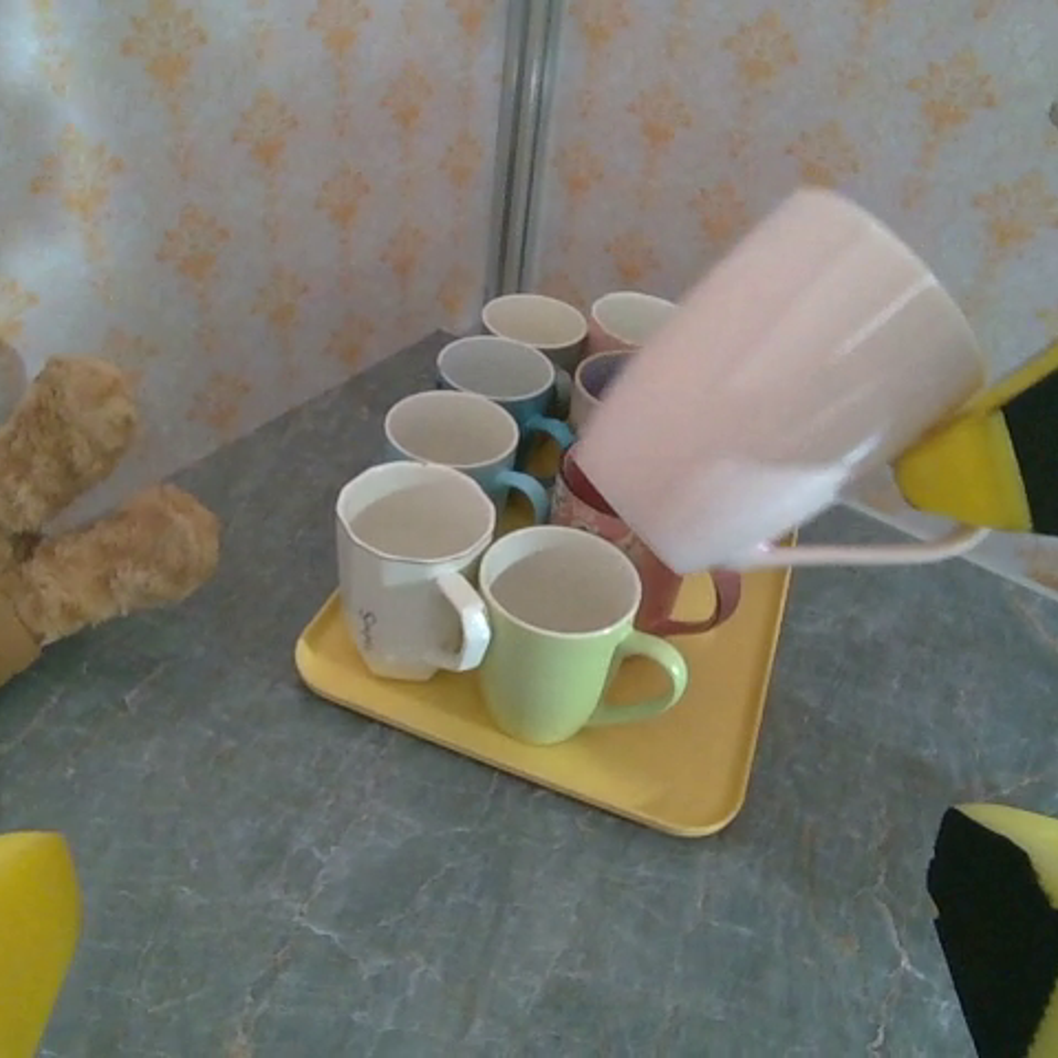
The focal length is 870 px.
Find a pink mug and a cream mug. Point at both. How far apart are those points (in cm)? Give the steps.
Pink mug: at (578, 508), depth ~ 47.9 cm
Cream mug: at (818, 351), depth ~ 23.2 cm
Offset in the image plane ~ 5.3 cm
Depth offset = 47.9 - 23.2 = 24.7 cm
Straight-line distance = sqrt(offset in the image plane**2 + depth offset**2) = sqrt(5.3**2 + 24.7**2) = 25.3 cm
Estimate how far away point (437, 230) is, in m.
0.791
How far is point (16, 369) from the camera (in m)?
0.529
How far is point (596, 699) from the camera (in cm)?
46.7
